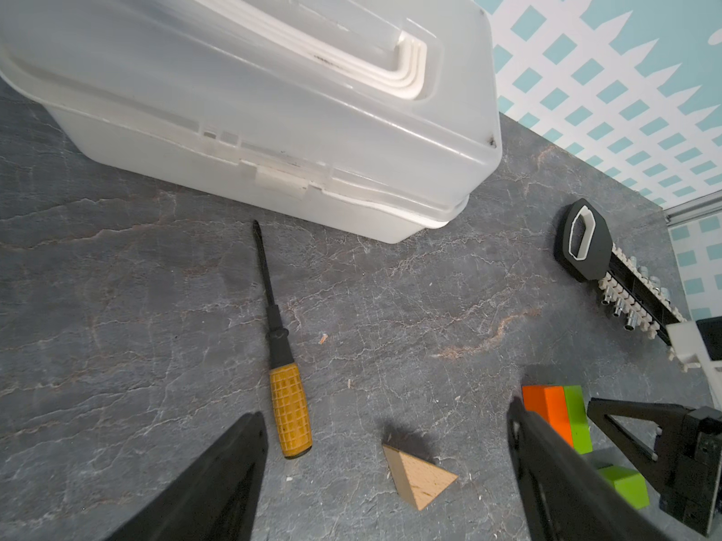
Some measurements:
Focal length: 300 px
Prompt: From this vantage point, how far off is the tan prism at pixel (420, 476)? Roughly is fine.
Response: approx. 22 centimetres

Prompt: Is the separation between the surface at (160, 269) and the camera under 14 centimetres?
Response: no

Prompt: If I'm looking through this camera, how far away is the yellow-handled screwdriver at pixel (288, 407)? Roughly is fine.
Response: approx. 21 centimetres

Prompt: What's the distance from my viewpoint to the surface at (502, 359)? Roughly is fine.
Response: approx. 32 centimetres

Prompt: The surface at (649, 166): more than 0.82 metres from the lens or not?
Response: no

